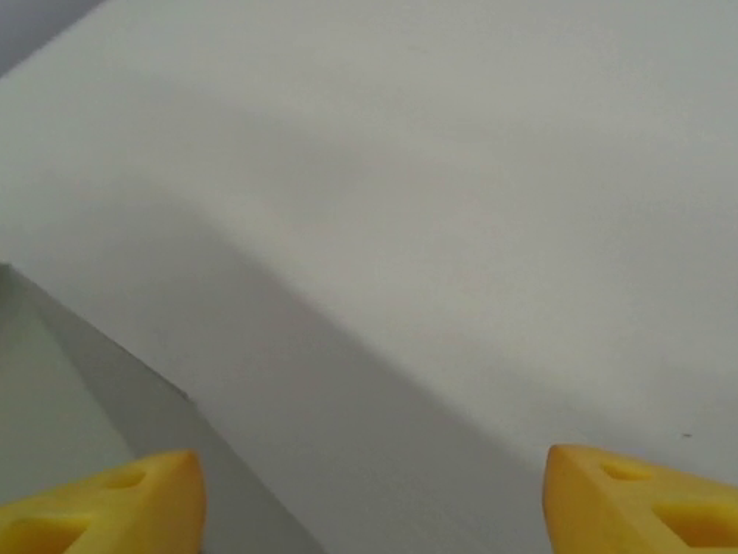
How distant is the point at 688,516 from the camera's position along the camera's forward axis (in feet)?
0.240

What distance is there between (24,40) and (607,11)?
48.0 cm

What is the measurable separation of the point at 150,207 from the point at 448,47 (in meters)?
0.186

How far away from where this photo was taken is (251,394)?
0.224 meters

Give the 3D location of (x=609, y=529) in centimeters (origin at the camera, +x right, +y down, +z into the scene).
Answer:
(3.0, 3.2, 7.3)

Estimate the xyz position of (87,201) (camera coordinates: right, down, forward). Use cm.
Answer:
(-16.1, -4.4, 32.6)

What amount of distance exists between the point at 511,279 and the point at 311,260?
0.087 m

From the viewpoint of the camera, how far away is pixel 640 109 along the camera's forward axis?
0.832 feet

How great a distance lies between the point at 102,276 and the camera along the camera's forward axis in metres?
0.286

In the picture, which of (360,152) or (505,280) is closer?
(505,280)

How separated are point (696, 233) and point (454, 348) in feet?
0.326

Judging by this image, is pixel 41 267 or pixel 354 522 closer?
pixel 354 522

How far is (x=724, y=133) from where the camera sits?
23.4 centimetres

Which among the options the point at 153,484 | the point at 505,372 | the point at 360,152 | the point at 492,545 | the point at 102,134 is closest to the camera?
the point at 153,484

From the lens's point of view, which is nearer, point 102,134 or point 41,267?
point 41,267

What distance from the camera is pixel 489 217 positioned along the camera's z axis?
242mm

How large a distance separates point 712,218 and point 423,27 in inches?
7.88

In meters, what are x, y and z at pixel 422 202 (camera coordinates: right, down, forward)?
(0.024, -0.033, 0.257)

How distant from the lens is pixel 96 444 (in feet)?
0.417

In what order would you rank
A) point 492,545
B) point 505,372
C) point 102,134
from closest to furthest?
point 492,545 → point 505,372 → point 102,134

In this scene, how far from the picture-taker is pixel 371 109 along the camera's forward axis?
0.304 meters

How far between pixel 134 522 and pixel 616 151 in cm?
23.5

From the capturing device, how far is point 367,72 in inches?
12.76
